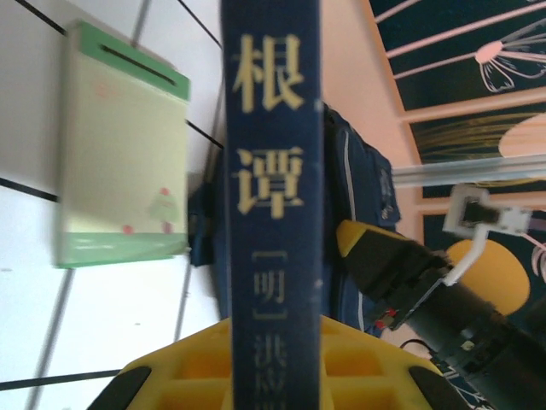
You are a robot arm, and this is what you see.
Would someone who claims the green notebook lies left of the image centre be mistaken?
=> no
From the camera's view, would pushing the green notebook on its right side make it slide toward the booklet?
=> no
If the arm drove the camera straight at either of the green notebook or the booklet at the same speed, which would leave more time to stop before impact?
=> the green notebook
